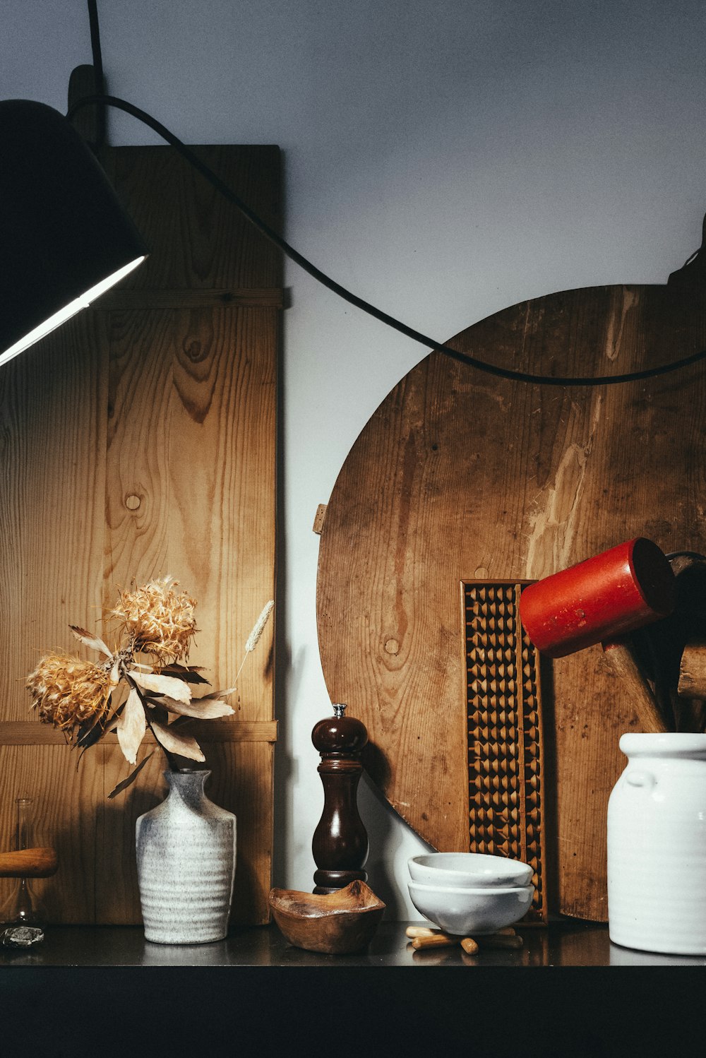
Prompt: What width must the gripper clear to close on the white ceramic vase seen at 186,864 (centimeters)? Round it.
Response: Something like 10 cm.

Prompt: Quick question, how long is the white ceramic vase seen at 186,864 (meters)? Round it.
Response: Somewhere around 0.17 m.

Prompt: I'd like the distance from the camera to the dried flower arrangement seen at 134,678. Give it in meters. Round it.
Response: Maybe 1.37 m.

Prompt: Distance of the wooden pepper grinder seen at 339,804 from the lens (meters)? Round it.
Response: It's about 1.41 m away.

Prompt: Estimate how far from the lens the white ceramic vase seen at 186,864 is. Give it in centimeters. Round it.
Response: I'd say 134 cm.

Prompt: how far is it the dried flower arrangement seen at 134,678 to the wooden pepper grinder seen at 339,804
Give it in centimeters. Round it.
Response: Roughly 25 cm.

